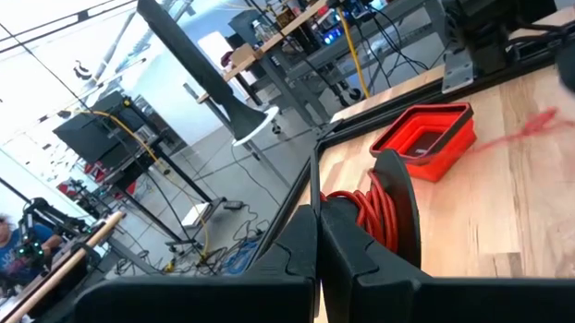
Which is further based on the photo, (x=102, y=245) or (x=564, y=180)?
(x=102, y=245)

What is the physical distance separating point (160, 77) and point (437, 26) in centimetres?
460.9

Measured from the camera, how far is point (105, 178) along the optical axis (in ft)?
7.897

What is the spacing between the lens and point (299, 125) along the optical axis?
346.1 centimetres

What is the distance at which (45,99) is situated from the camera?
3.934m

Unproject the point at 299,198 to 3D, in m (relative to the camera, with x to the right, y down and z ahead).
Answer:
(0.025, 0.075, 0.603)

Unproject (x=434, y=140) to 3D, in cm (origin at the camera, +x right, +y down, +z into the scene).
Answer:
(22.3, -3.2, 45.2)

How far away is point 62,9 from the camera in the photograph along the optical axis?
118.97 inches

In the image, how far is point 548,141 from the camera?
0.332 metres

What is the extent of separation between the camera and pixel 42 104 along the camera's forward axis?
3.908 metres

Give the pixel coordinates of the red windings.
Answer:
[363, 212]

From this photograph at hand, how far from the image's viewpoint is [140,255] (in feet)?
8.111

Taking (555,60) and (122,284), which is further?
(555,60)

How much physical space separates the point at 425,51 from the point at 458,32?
1.930m

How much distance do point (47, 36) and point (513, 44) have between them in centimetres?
383.1

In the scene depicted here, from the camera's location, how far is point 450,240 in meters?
0.316

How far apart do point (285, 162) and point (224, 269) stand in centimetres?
121.2

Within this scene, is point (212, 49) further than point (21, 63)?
Yes

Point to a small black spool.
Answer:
(408, 215)
